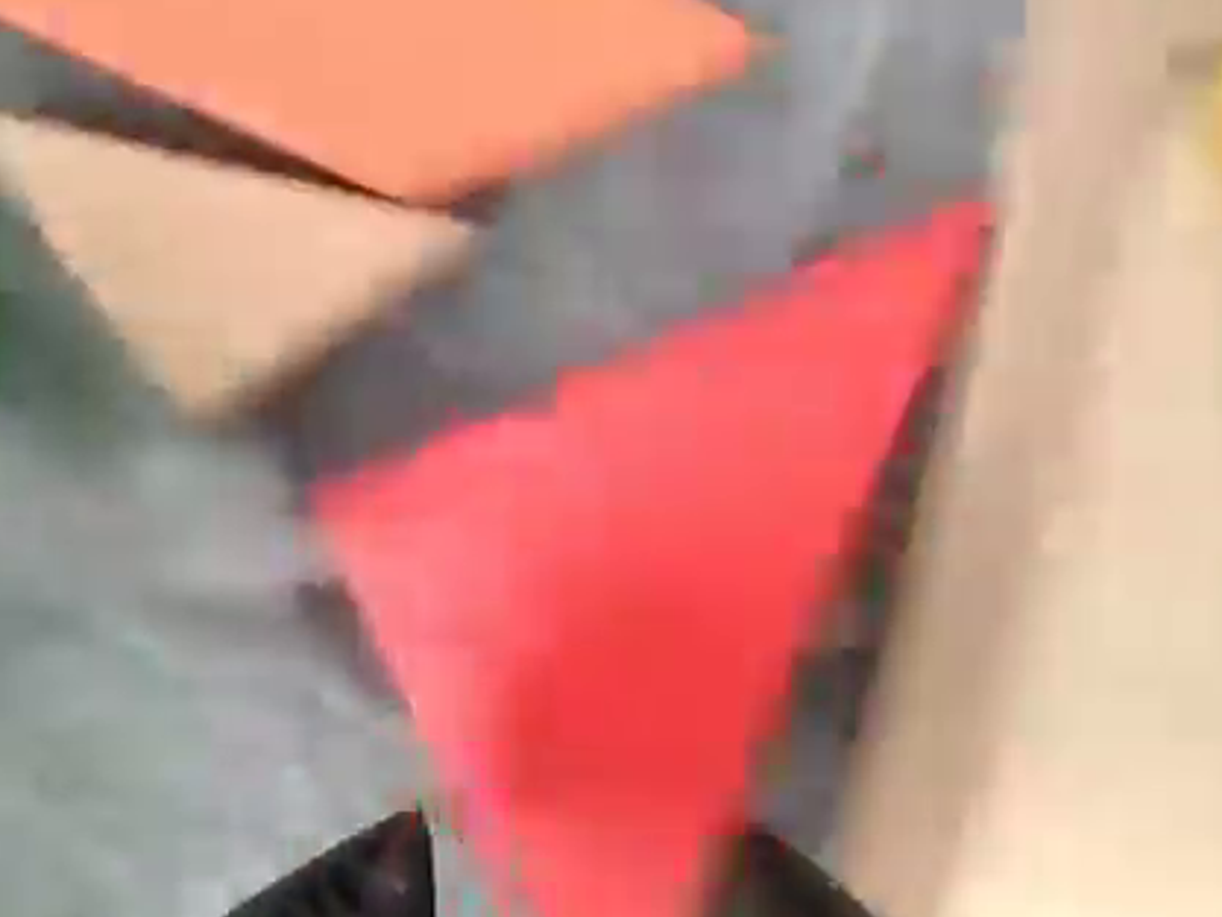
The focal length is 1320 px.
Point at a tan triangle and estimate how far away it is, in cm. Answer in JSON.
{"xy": [221, 268], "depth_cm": 12.1}
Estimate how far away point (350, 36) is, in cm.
11.4
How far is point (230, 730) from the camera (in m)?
0.144
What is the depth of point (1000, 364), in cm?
12.2
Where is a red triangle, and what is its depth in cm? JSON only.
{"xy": [590, 575], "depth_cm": 12.3}
